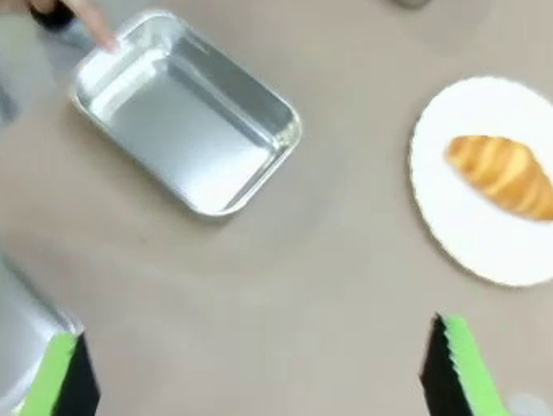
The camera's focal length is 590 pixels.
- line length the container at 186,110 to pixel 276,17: 14.8 centimeters
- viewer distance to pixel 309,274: 53.1 centimeters
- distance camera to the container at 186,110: 55.2 centimeters
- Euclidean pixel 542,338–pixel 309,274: 25.7 centimeters
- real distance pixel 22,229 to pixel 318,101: 31.0 centimeters
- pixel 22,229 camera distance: 49.1 centimeters
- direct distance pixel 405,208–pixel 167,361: 26.6 centimeters
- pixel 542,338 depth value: 55.9 centimeters
